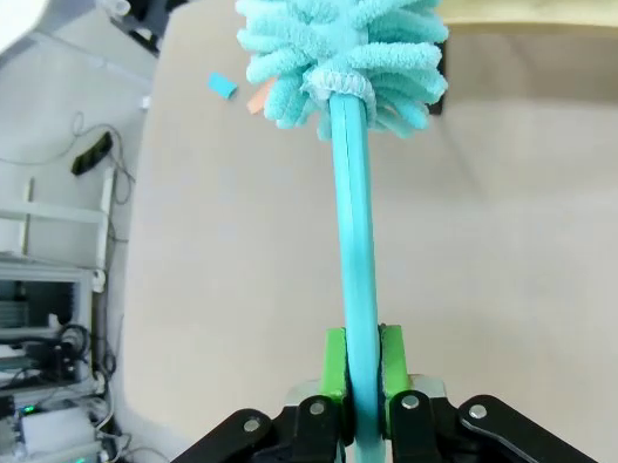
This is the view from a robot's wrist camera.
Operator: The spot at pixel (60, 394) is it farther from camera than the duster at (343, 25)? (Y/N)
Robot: Y
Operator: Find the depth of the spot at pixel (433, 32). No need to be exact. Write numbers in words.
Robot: Thirteen centimetres
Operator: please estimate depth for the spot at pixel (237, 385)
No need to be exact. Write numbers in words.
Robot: Forty-six centimetres
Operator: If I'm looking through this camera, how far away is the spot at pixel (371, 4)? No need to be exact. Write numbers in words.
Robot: Twelve centimetres
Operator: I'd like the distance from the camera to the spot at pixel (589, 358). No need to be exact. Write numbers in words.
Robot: Thirty centimetres
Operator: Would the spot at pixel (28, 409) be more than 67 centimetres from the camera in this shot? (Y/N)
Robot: Y
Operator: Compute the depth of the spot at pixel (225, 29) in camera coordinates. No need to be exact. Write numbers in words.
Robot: Fifty-two centimetres
